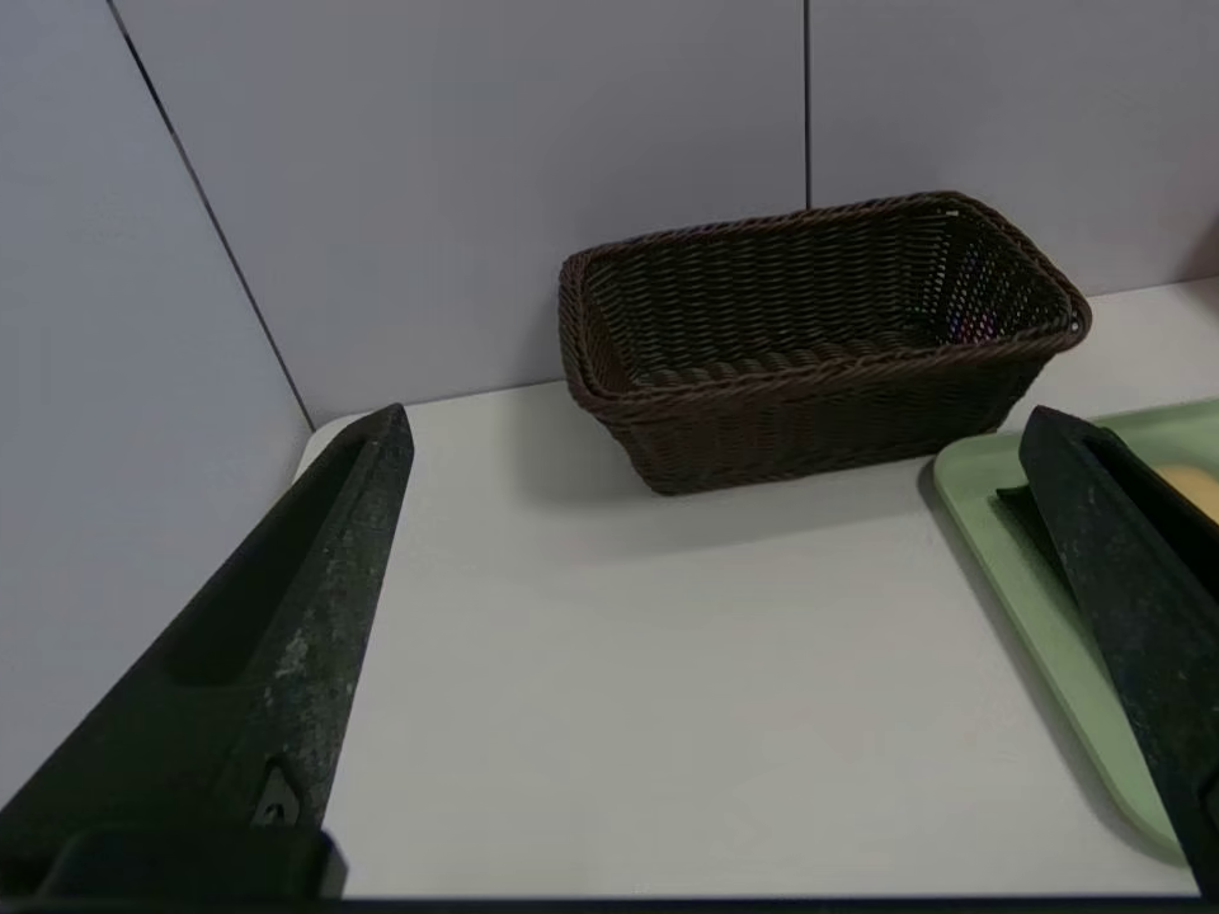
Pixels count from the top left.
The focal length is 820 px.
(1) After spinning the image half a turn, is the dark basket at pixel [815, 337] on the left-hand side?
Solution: yes
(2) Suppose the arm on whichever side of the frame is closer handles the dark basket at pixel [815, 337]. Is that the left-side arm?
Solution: no
